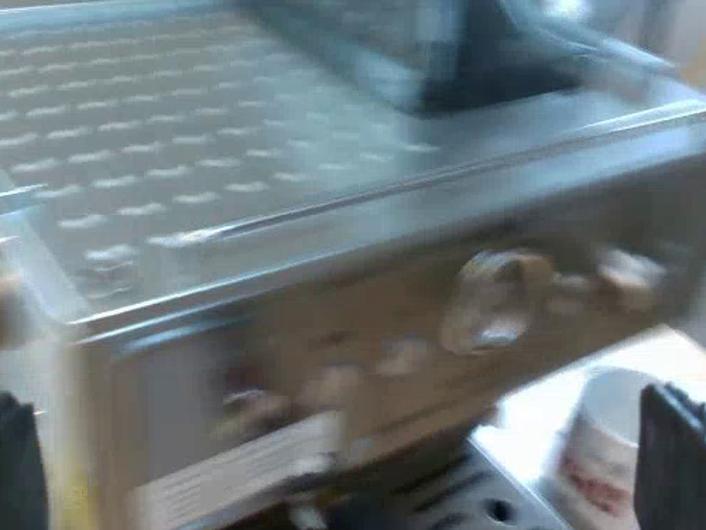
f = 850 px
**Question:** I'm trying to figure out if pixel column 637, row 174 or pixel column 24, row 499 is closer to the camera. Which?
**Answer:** Pixel column 24, row 499.

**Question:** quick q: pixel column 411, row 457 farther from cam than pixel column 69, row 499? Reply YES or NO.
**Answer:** YES.

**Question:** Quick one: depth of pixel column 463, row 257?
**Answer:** Roughly 28.2 cm.

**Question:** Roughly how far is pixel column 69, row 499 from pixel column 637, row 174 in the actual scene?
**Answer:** Roughly 22.5 cm.

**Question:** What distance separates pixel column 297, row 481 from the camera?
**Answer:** Roughly 28.7 cm.

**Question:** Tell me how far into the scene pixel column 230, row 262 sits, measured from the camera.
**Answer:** Roughly 23.5 cm.

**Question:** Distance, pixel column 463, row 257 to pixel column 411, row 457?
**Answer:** Roughly 29.0 cm.

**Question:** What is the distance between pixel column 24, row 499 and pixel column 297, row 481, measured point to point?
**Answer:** Roughly 18.1 cm.

